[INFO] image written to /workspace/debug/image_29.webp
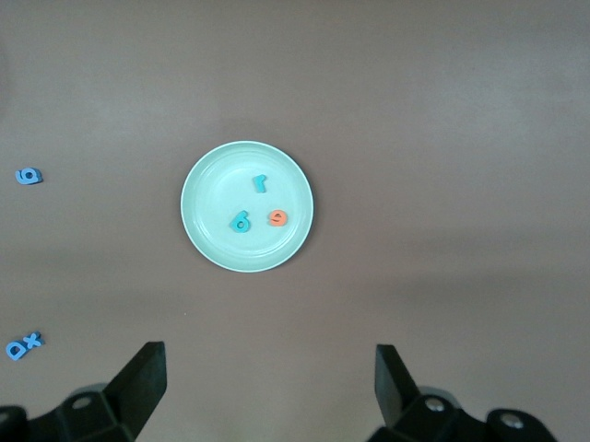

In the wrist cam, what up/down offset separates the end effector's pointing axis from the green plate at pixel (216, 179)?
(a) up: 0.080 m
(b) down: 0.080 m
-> a
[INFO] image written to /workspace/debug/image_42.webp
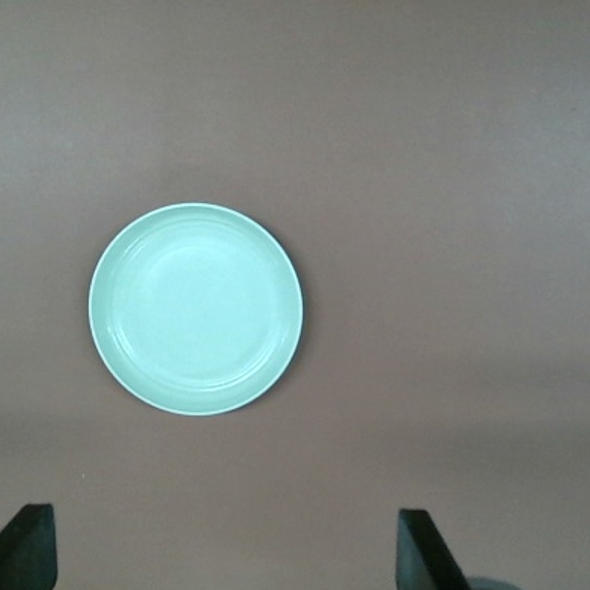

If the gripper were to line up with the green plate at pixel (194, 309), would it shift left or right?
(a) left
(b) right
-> a
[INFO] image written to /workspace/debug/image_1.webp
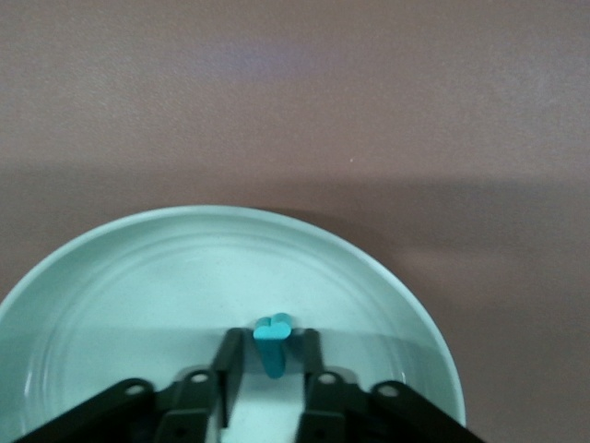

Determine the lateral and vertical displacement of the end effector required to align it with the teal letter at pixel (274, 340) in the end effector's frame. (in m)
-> Right: 0.001 m, then up: 0.013 m
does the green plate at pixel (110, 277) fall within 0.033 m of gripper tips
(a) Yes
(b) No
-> b
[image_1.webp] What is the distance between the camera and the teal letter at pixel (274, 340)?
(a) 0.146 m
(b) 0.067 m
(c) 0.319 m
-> a
